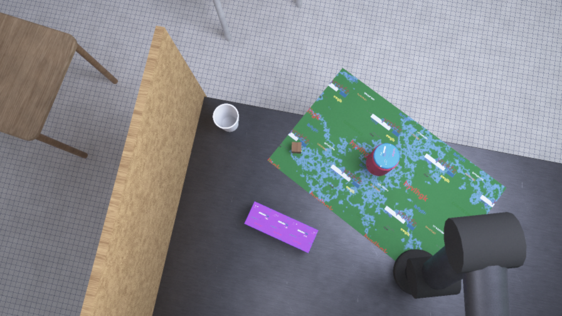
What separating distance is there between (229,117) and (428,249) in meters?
0.741

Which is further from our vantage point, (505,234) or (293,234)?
(293,234)

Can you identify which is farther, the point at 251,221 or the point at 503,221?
the point at 251,221

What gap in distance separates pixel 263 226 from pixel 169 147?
0.358 metres

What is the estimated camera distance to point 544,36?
225.4 cm

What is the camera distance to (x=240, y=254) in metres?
1.459

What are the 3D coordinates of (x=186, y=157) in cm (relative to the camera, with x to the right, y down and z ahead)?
(-29.3, -0.3, 147.7)

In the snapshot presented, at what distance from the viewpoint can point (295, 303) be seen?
1.428 m

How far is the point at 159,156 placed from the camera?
1.210 meters

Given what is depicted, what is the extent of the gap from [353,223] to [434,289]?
33.5 cm

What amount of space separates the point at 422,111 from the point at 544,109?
1.826 feet

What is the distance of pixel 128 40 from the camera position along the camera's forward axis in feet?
7.595

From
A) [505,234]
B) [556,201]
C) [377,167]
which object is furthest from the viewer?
[556,201]

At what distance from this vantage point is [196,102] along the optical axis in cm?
146.4

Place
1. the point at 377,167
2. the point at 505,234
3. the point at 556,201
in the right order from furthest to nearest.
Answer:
1. the point at 556,201
2. the point at 377,167
3. the point at 505,234

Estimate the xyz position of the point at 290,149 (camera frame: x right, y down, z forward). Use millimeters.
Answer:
(29, -27, 1509)

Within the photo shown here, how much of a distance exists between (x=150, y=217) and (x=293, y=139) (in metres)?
0.514

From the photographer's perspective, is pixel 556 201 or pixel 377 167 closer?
pixel 377 167

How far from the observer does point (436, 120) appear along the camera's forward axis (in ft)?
7.219

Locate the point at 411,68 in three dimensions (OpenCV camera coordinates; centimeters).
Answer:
(61.5, -42.5, 224.7)

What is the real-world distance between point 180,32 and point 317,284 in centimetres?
145.4

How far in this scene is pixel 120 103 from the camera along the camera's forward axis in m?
2.261

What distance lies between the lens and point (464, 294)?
0.909 meters
